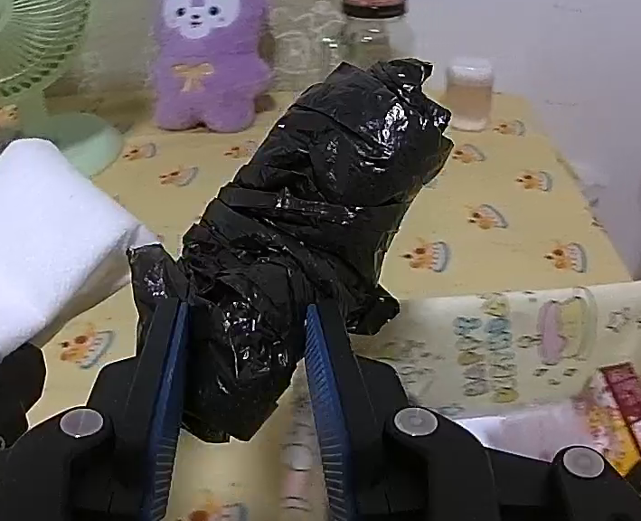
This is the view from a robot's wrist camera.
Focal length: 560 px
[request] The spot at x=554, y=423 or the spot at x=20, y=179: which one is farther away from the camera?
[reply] The spot at x=554, y=423
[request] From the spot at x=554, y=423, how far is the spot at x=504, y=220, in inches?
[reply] 9.1 inches
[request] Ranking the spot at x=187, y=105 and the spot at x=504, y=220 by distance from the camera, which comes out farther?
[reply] The spot at x=187, y=105
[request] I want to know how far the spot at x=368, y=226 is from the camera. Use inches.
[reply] 5.2 inches
